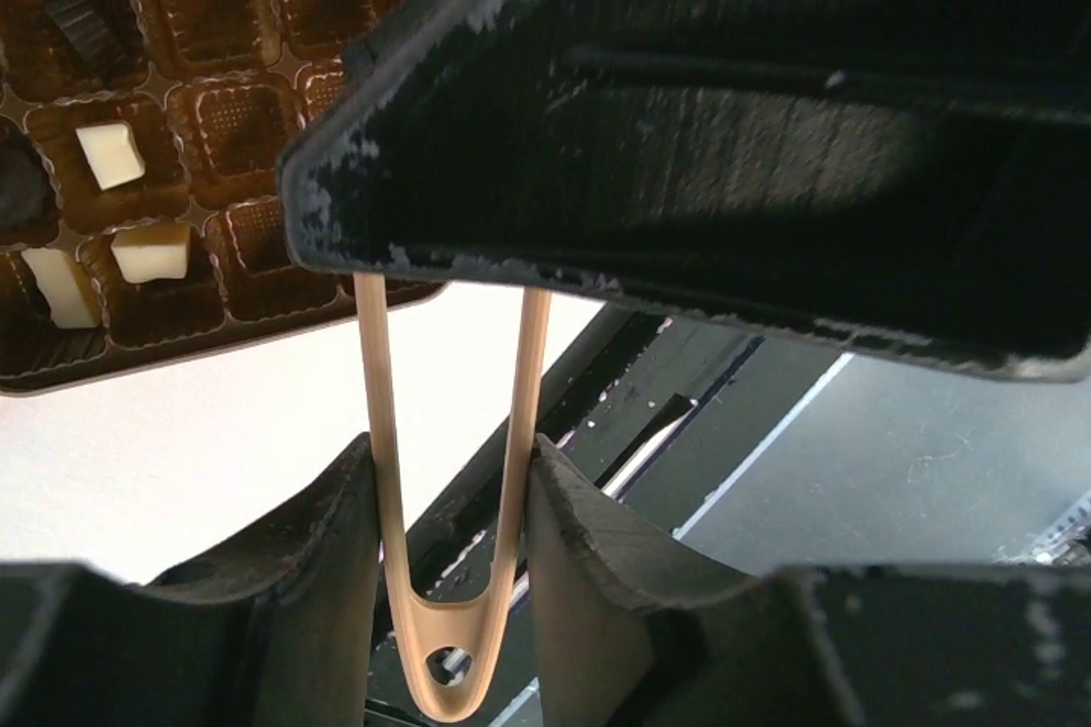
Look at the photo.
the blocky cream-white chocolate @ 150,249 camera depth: 24 centimetres
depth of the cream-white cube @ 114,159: 22 centimetres
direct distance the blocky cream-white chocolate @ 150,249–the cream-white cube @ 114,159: 3 centimetres
